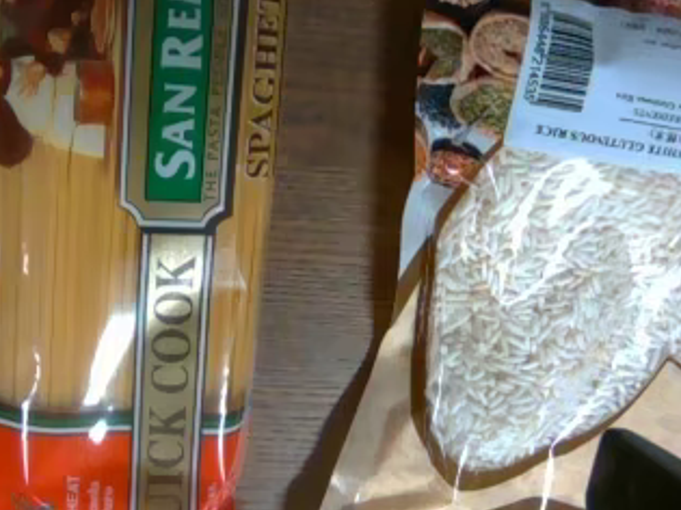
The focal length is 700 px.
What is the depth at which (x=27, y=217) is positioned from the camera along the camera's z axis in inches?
6.10

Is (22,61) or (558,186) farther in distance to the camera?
(558,186)

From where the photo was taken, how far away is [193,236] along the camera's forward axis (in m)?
0.163

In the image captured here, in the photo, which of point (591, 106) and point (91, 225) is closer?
point (91, 225)

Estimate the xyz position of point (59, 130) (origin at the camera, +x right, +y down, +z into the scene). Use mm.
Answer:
(-63, -28, 150)

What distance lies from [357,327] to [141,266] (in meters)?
0.072

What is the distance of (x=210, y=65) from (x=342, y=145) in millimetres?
53

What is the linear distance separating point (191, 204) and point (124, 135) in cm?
2.2

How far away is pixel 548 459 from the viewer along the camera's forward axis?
22.0 centimetres

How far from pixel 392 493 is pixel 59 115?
0.139 metres

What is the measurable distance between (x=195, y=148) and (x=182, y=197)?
0.012 meters

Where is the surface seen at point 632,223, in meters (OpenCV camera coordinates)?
(0.076, -0.009, 0.196)

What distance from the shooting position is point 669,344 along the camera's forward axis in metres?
0.216

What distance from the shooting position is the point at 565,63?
0.177 metres

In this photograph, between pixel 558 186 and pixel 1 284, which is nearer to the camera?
pixel 1 284

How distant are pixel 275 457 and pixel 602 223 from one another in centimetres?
11.4

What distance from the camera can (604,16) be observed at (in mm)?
181

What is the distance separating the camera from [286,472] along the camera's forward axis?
0.217 metres

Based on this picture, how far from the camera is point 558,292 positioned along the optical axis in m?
0.202

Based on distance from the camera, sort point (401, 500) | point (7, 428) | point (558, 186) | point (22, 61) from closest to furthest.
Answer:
point (22, 61) → point (7, 428) → point (558, 186) → point (401, 500)

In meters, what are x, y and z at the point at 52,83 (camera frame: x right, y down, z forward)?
(-0.064, -0.038, 0.147)

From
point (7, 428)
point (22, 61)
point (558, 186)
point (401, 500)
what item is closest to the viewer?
point (22, 61)

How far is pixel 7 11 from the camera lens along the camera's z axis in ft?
0.469
